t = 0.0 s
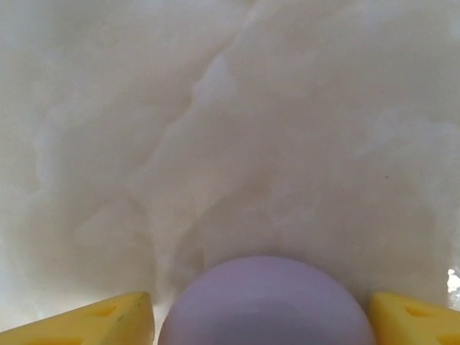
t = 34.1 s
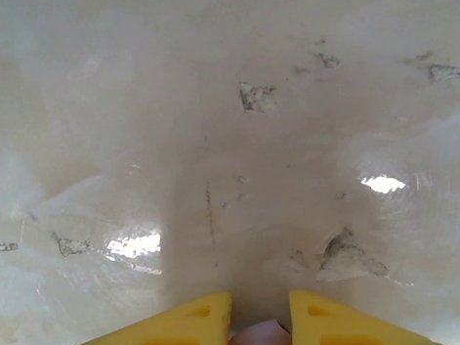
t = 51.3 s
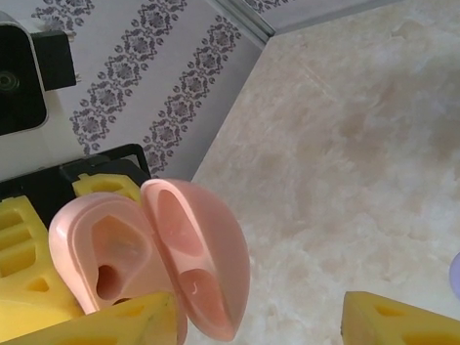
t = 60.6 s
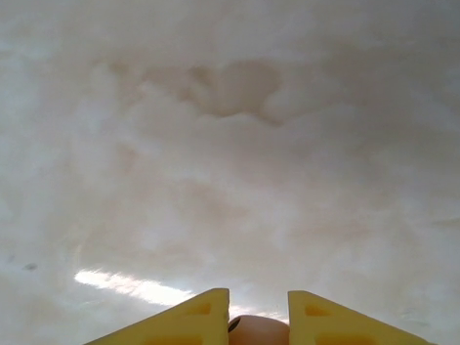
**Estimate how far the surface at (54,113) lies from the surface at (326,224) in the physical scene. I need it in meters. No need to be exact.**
0.13 m

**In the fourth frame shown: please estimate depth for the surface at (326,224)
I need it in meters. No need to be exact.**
0.17 m

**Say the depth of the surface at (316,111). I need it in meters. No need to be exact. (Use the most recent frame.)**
0.16 m

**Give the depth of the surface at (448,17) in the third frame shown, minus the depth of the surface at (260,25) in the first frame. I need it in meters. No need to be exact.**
0.34 m

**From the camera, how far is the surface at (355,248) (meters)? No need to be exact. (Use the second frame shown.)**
0.09 m

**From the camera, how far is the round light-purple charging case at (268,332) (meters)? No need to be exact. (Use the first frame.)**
0.08 m

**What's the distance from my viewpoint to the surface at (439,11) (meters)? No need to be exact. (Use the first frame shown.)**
0.07 m

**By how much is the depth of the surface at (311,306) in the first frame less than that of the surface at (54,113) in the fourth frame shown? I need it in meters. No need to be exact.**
0.10 m

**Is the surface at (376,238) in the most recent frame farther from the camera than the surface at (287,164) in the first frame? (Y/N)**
Y

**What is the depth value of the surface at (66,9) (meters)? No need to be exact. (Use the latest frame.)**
0.17 m

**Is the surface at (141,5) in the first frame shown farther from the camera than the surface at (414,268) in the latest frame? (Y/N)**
N

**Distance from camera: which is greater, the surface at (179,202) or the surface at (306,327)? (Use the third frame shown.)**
the surface at (306,327)

